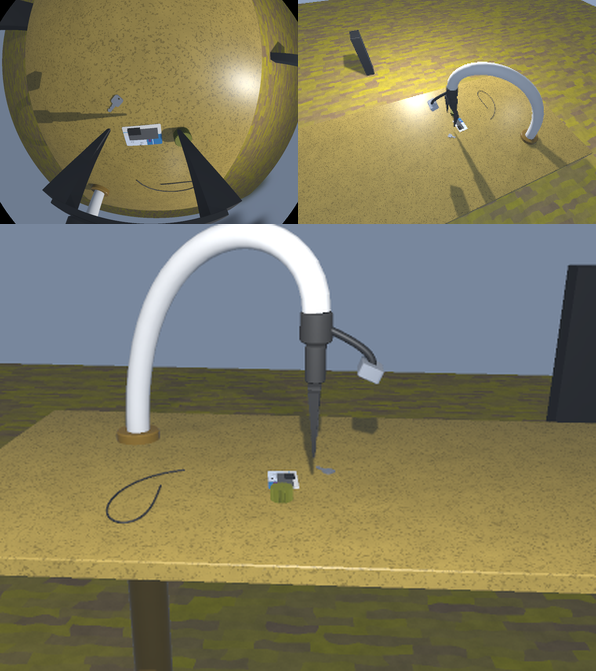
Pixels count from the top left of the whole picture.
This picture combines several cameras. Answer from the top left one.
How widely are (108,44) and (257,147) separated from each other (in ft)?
8.027

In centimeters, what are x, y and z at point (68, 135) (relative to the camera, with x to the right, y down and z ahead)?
(-24.4, 7.1, 25.9)

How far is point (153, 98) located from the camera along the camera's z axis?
20.5 cm

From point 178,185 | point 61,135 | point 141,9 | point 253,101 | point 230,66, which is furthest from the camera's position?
point 178,185

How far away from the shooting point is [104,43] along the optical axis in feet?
0.548

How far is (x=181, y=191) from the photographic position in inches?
13.46

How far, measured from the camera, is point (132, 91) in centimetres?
20.2

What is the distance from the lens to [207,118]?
0.215 m

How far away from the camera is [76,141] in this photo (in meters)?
0.264

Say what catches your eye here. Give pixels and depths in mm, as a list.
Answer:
- card (142, 135): 238 mm
- gear (185, 132): 206 mm
- key (115, 102): 209 mm

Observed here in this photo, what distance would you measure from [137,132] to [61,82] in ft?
0.746

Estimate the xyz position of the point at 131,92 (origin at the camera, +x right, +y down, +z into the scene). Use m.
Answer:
(-0.033, -0.037, 0.203)

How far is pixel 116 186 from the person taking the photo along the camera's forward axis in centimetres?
34.7

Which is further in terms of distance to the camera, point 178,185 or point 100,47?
point 178,185

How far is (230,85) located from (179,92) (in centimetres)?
12.1

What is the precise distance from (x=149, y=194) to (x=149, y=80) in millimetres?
428

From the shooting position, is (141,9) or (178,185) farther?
(178,185)

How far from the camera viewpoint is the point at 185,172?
11.37 inches
